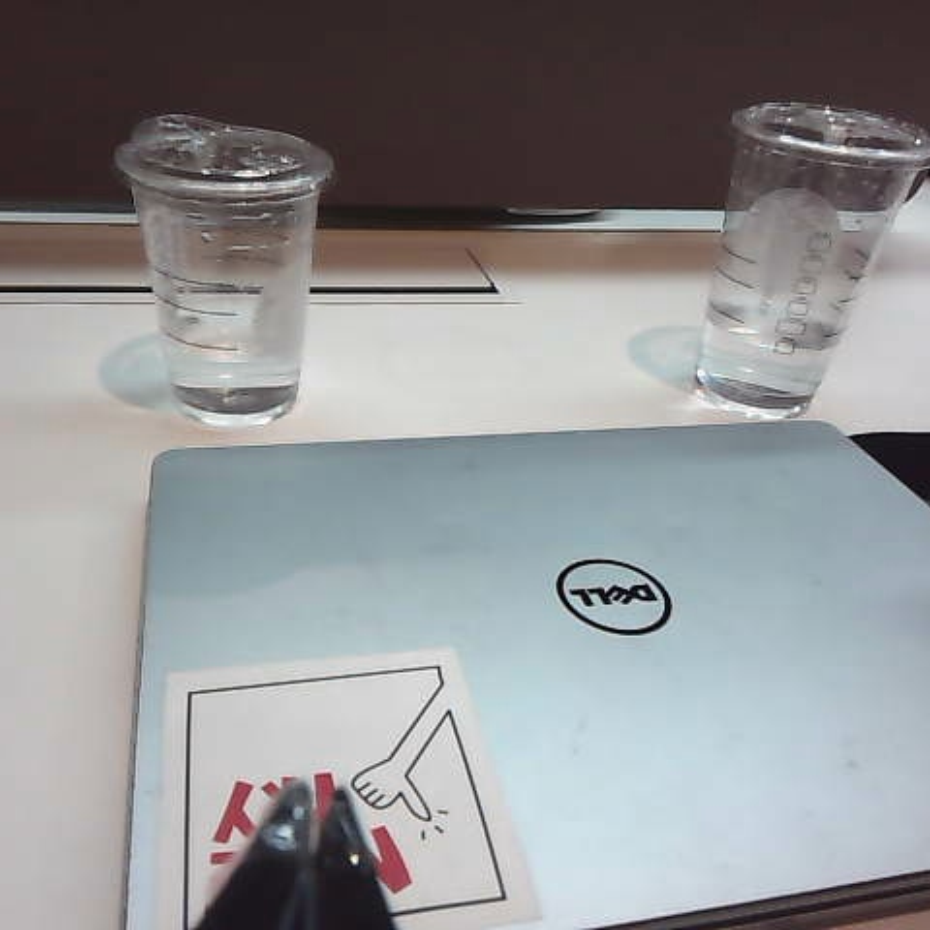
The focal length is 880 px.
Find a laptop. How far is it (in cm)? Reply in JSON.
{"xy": [729, 648], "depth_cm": 29.6}
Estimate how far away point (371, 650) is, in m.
0.28
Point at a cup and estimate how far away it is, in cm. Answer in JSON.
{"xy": [225, 194], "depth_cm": 36.5}
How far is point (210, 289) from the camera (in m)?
0.39
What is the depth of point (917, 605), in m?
0.32
